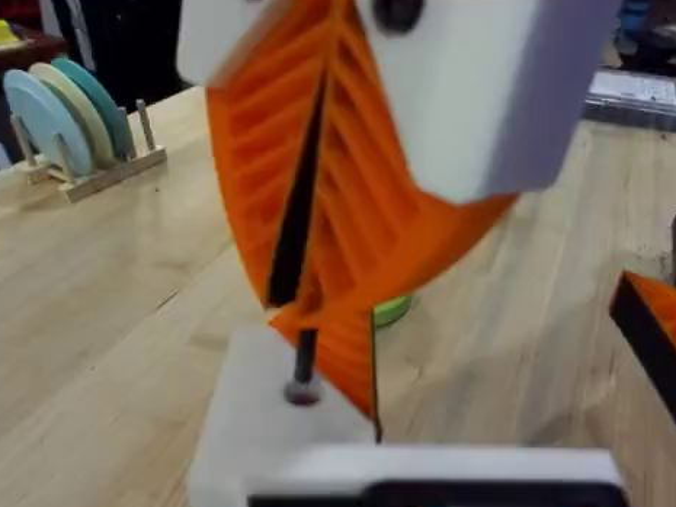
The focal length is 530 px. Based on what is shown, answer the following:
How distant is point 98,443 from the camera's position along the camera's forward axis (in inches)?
12.95

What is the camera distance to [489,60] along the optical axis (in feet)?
0.286

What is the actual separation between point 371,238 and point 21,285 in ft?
1.404

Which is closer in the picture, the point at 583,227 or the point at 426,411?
the point at 426,411

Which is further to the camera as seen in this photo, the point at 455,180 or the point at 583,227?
the point at 583,227

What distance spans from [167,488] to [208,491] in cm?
22.5

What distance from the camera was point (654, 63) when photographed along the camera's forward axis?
1.326m

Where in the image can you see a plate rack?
(117, 175)

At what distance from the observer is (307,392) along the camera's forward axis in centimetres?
16.2

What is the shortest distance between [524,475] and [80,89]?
575mm

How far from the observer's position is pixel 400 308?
0.410 metres

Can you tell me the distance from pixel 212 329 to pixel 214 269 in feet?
0.246

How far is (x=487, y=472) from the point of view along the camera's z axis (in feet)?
0.263

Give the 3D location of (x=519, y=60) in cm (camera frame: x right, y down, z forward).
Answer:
(3.0, -3.2, 8.6)

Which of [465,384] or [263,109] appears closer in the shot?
[263,109]

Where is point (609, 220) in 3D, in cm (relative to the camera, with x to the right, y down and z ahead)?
(28.7, -3.5, 54.1)

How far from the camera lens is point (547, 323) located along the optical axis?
1.356 feet

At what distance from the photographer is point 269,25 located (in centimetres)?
13.0
